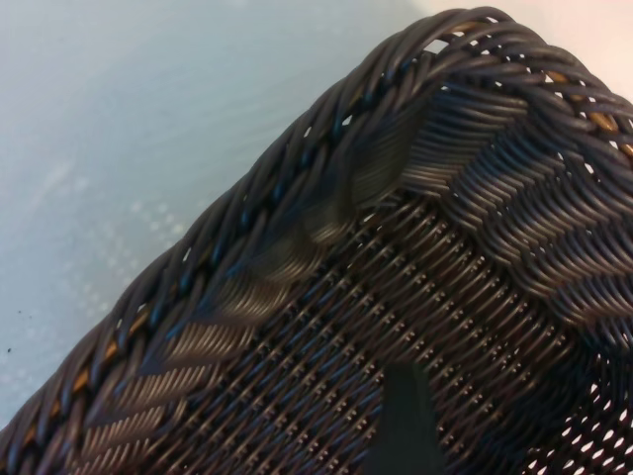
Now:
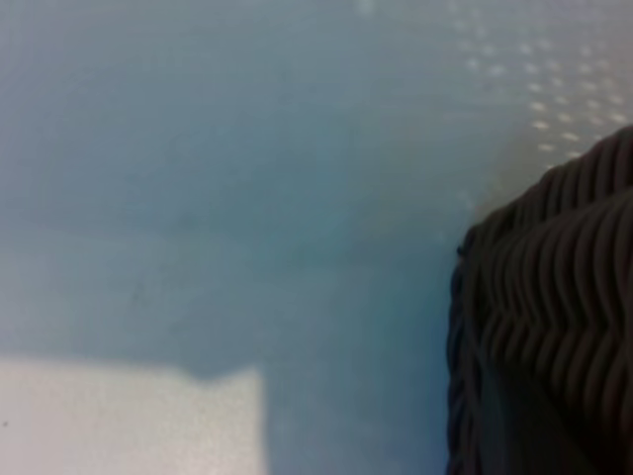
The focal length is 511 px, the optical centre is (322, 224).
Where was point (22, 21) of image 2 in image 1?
out of view
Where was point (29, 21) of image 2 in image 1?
out of view
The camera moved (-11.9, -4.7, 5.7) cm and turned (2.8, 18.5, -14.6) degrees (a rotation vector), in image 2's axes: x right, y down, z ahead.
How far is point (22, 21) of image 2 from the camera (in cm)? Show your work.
Same point in image 1: out of view, so can't triangulate
Depth by eye ≈ 9.6 cm
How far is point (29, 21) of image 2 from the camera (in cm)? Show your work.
Same point in image 1: out of view, so can't triangulate
Depth by eye ≈ 9.7 cm
